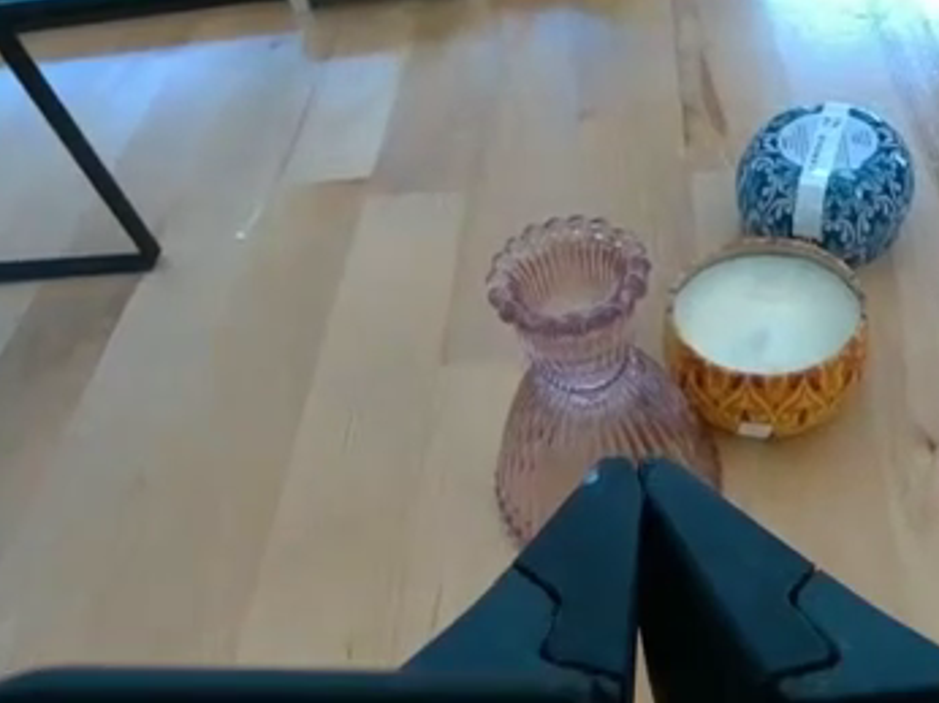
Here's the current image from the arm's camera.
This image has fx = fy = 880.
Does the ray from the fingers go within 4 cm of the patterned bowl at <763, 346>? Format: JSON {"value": false}
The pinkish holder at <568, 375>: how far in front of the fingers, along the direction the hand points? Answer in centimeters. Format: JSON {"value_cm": 10.9}
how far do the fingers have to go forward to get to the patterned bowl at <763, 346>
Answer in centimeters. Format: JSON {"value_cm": 14.7}
